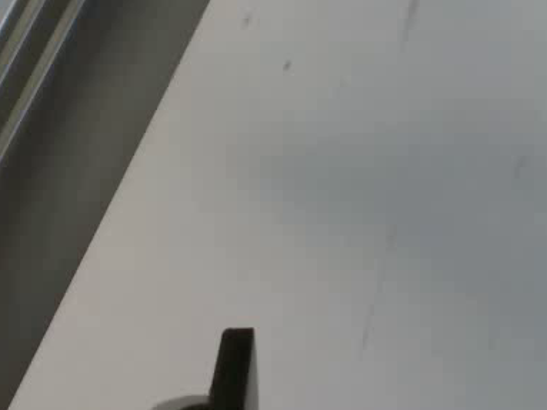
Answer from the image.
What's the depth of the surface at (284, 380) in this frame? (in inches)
14.7
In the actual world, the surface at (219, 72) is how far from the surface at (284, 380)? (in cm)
16.0
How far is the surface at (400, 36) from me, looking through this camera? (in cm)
40.3
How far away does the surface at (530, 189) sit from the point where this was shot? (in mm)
358
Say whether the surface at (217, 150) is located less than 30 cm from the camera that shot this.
No
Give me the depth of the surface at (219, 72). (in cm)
43.7
